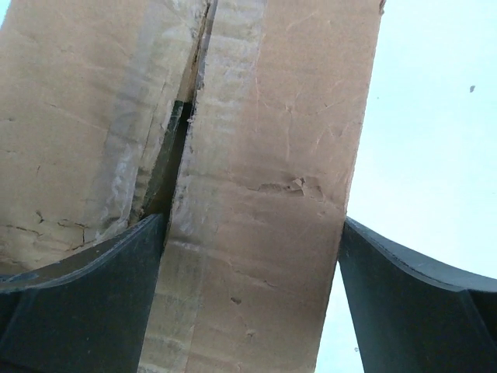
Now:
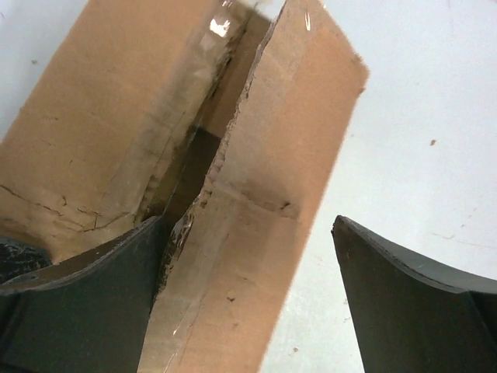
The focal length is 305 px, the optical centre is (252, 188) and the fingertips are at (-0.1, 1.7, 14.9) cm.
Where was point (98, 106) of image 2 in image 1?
[58, 95]
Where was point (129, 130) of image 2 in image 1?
[101, 119]
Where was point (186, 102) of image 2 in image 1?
[165, 71]
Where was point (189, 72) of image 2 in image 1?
[161, 33]
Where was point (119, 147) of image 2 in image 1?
[93, 141]
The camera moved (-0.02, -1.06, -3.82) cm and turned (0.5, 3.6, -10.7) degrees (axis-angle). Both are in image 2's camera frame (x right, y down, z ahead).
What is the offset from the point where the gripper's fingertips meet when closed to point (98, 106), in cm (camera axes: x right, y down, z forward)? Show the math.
In image 1: (58, 95)
Lens distortion: small
With the camera's turn undone = (58, 95) rotated by (-0.5, -3.6, 10.7) degrees = (52, 57)
Shift in y = 57 - 106 = -49 px
Pixels from centre = 57 - 188 = -131 px
Depth = (focal length * move down - pixels from centre * move ahead) / shift = (305 * (-1.06) - (-131) * (-3.82)) / (-49) = (-323.3 - 500.42) / (-49) = -823.72 / (-49) = 16.8 cm
Right of the camera = (x - centre x) * depth / focal length = (98 - 252) * 16.8 / 305 = -8.5 cm
Down from the camera = (y - centre y) * depth / focal length = (106 - 188) * 16.8 / 305 = -4.5 cm
Offset = (right, down, depth) - fingertips = (-8.5, -4.5, 16.8) - (-0.1, 1.7, 14.9) = (-8.4, -6.2, 1.9) cm
Would closing now pinch that exact spot? no
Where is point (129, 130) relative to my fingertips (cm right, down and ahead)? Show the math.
In image 1: (101, 119)
Lens distortion: small
With the camera's turn undone = (101, 119) rotated by (-0.5, -3.6, 10.7) degrees = (93, 90)
Shift in y = 90 - 130 = -40 px
Pixels from centre = 90 - 188 = -98 px
Depth = (focal length * move down - pixels from centre * move ahead) / shift = (305 * (-1.06) - (-98) * (-3.82)) / (-40) = (-323.3 - 374.36) / (-40) = -697.66 / (-40) = 17.4 cm
Right of the camera = (x - centre x) * depth / focal length = (129 - 252) * 17.4 / 305 = -7.0 cm
Down from the camera = (y - centre y) * depth / focal length = (130 - 188) * 17.4 / 305 = -3.3 cm
Offset = (right, down, depth) - fingertips = (-7.0, -3.3, 17.4) - (-0.1, 1.7, 14.9) = (-6.9, -5.0, 2.5) cm
Would closing now pinch that exact spot? no
